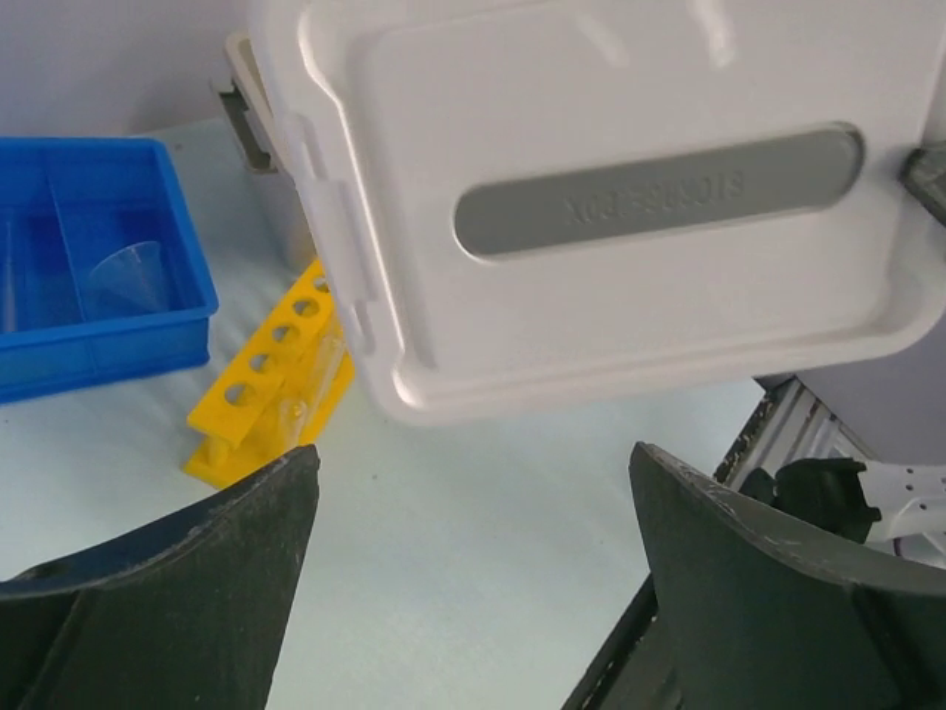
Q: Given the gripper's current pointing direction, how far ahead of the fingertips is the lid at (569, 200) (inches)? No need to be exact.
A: Around 5 inches
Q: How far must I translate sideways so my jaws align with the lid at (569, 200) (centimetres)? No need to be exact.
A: 4 centimetres to the right
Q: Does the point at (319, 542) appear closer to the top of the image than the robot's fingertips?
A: No
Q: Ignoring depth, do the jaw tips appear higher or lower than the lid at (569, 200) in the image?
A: Lower
